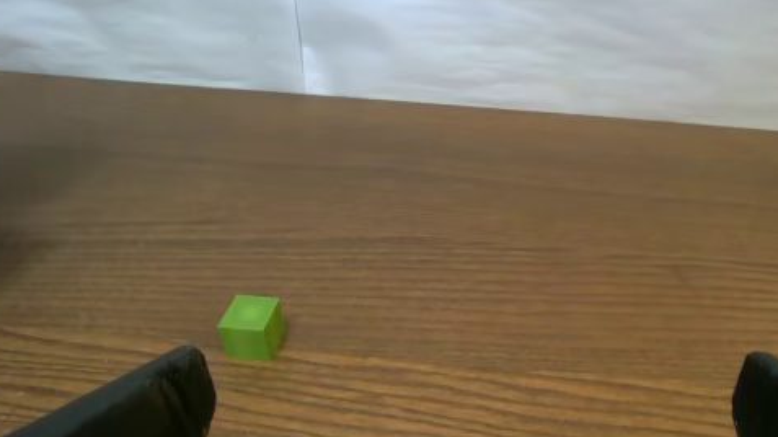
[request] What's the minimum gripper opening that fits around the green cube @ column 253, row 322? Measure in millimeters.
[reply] My estimate is 35 millimeters.
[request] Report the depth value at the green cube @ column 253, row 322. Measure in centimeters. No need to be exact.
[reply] The green cube @ column 253, row 322 sits about 30 centimeters away.
